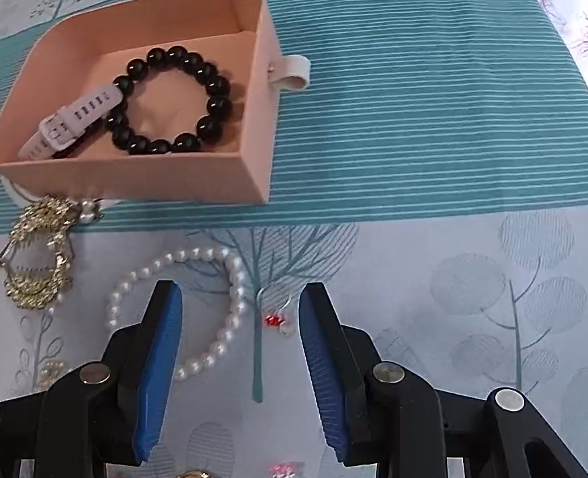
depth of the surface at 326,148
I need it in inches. I'd say 9.0 inches.
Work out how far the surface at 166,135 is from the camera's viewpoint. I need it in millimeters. I'd say 242 millimeters.
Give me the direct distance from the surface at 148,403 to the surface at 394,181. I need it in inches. approx 6.8 inches
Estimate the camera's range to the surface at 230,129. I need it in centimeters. Somewhere near 23.2 centimeters.
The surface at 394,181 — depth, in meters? The depth is 0.215 meters.
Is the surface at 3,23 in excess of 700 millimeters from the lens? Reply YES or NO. NO
